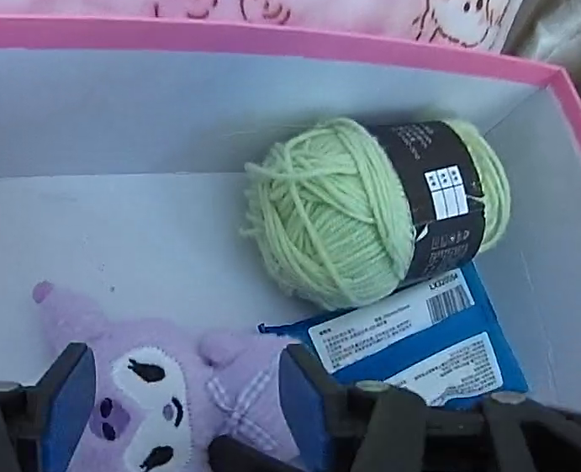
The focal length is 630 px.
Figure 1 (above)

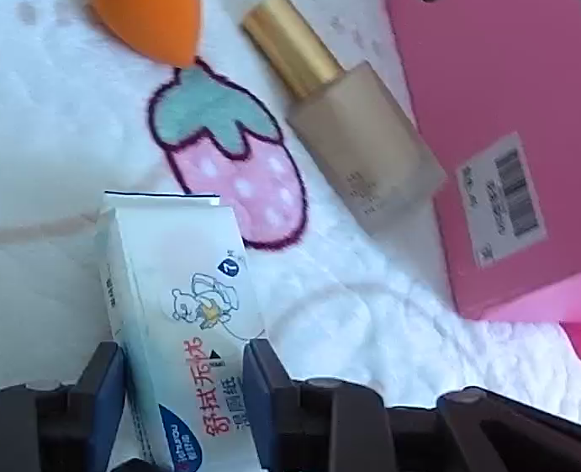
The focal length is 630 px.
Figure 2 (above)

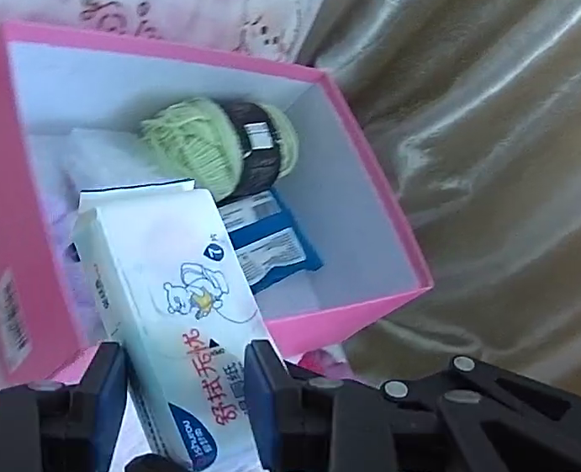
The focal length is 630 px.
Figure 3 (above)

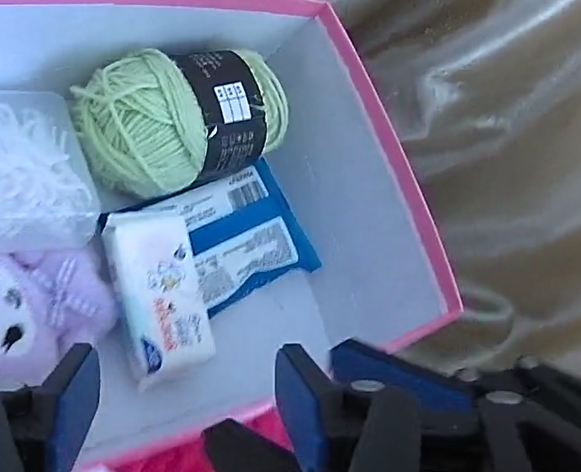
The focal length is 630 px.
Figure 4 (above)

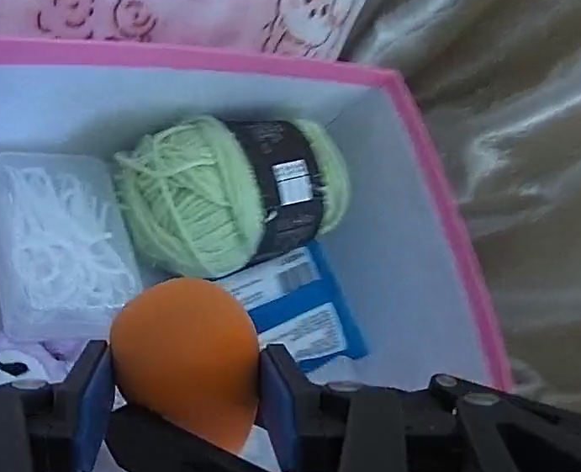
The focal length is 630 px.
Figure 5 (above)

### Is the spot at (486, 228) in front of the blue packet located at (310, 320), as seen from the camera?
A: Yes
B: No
B

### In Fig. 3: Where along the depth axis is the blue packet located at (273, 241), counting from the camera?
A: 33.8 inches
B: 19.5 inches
B

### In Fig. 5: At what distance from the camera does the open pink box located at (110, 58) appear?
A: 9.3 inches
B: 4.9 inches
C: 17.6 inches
A

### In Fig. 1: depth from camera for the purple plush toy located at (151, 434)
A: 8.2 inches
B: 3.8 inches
A

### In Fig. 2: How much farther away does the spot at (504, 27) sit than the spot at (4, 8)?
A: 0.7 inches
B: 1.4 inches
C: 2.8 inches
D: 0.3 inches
C

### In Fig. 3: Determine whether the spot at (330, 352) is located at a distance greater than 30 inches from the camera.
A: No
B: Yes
A

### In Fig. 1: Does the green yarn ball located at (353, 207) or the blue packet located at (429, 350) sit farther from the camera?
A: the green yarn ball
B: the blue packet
B

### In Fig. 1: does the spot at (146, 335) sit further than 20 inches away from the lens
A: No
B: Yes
A

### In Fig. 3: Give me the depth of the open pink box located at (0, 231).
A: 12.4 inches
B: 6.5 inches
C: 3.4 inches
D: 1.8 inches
A

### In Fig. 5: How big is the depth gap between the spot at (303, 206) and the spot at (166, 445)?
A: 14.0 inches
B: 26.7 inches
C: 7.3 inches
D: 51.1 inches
C

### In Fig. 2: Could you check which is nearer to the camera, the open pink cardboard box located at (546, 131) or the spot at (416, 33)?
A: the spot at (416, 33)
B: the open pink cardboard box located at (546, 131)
B

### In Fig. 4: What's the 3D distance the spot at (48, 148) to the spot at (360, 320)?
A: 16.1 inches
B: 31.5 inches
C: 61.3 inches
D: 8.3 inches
D

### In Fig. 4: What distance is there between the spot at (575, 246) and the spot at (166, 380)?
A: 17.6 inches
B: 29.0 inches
A

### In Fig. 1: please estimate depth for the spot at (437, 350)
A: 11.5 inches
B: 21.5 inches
A

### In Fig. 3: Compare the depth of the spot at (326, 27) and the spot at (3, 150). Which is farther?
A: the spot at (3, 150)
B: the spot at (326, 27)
B

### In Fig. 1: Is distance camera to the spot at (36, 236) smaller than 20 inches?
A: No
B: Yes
B

